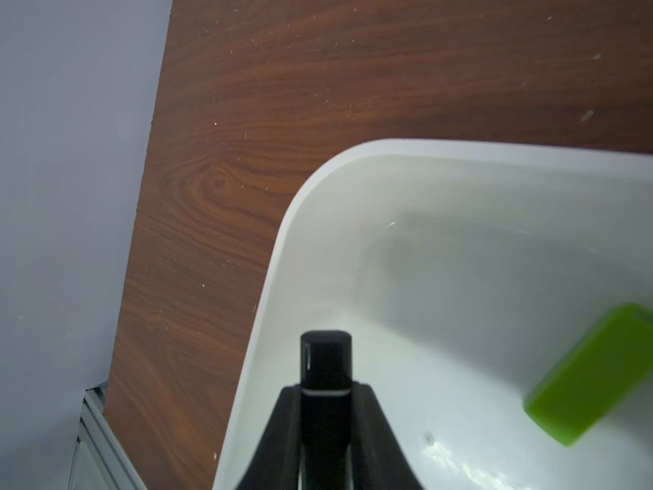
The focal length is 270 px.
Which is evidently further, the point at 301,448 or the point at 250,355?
the point at 250,355

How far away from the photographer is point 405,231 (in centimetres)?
16.8

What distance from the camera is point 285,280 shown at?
0.494 feet

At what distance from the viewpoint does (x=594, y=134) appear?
13.1 centimetres

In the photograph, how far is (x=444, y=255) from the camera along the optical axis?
0.513ft

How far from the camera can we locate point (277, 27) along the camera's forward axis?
255 mm

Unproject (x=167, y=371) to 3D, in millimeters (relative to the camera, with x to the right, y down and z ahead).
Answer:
(-178, 132, 297)

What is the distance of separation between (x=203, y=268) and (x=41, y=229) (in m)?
0.250

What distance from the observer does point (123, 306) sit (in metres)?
0.373

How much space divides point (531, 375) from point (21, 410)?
0.573 meters

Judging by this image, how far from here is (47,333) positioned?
355 mm

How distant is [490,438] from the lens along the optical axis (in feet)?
0.454

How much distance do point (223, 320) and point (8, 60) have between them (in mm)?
384

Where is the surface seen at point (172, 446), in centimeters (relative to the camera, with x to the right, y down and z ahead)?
(-16.3, 19.7, 27.9)

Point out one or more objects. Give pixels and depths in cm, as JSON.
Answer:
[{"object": "black usb flash drive", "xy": [325, 361], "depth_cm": 9.1}, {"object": "storage box", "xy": [283, 237], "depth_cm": 13.8}]

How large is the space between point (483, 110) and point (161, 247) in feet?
1.143

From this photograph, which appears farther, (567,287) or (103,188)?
(103,188)
